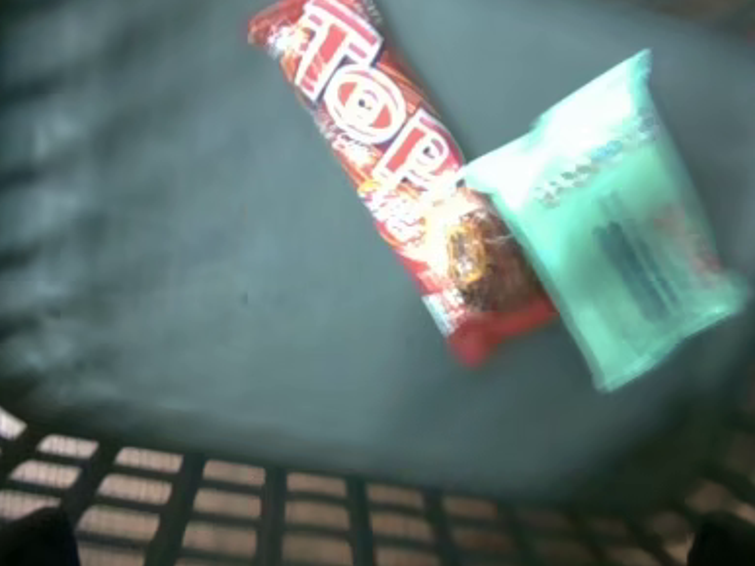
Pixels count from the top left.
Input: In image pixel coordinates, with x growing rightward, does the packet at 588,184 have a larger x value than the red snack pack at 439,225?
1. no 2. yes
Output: 2
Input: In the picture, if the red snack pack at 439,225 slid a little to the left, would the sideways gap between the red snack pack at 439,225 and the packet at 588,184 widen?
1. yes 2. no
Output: 1
